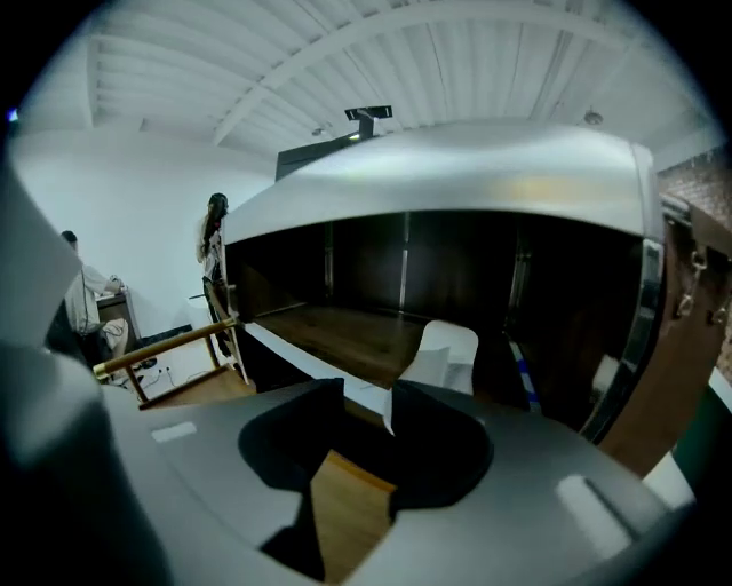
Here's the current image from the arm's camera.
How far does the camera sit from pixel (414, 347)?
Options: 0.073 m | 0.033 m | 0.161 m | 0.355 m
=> 0.355 m
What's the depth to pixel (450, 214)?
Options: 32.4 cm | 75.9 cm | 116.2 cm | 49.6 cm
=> 49.6 cm
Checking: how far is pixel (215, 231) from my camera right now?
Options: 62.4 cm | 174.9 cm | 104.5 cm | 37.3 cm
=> 104.5 cm
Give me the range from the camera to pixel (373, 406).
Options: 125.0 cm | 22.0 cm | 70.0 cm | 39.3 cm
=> 22.0 cm
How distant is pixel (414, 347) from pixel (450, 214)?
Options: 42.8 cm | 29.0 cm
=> 42.8 cm
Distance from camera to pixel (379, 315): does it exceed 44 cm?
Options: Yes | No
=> Yes
